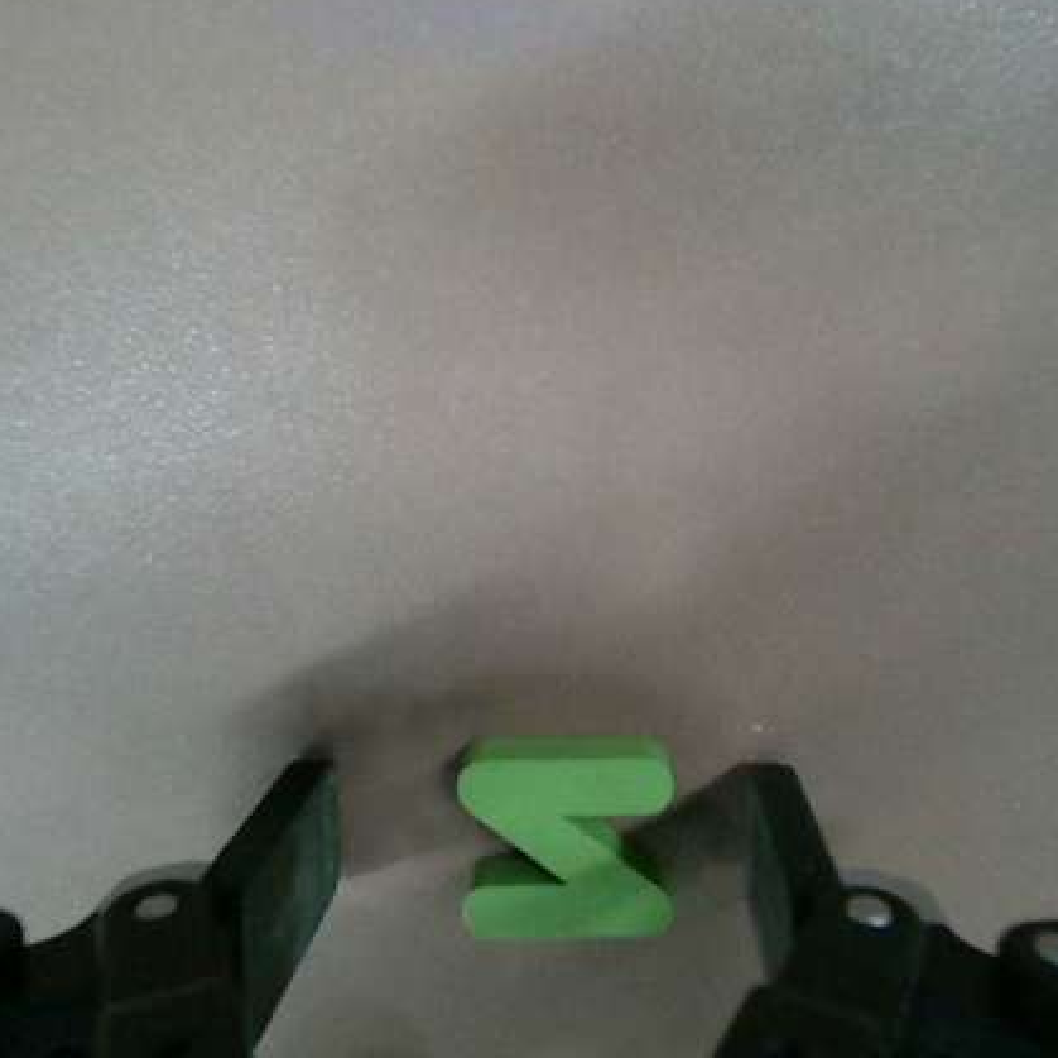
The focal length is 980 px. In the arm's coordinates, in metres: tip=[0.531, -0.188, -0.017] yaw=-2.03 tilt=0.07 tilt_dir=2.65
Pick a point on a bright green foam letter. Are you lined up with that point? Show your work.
Bright green foam letter: at (541, 791)
Going straight down, the gripper lands at: (542, 832)
Offset right in the picture ≈ 0.001 m
Offset up in the picture ≈ 0.017 m
Picture right, in the arm's axes = (cos(yaw), sin(yaw)) = (cos(-2.03), sin(-2.03)) = (-0.443, -0.896)
Picture up, in the arm's axes = (-sin(yaw), cos(yaw)) = (0.896, -0.443)
Move = offset right * picture right + offset up * picture up = 0.001 * (-0.443, -0.896) + 0.017 * (0.896, -0.443) = (0.015, -0.008) m
Goal = tip + move = (0.531, -0.188) + (0.015, -0.008) = (0.546, -0.196) m
Length of the move = sqrt(0.015^2 + (-0.008)^2) = 0.017 m
Lined up (within 0.02 m)? 0.017 < 0.02, so yes
